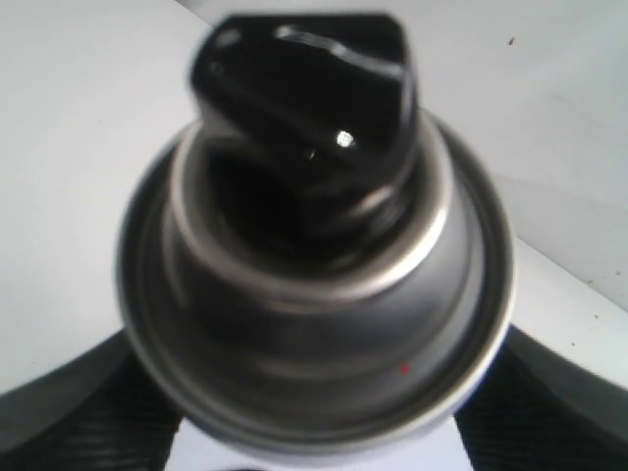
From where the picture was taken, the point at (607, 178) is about 0.440 meters away.
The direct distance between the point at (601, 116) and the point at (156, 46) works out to 0.570 meters.
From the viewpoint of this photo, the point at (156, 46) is 0.699 meters away.
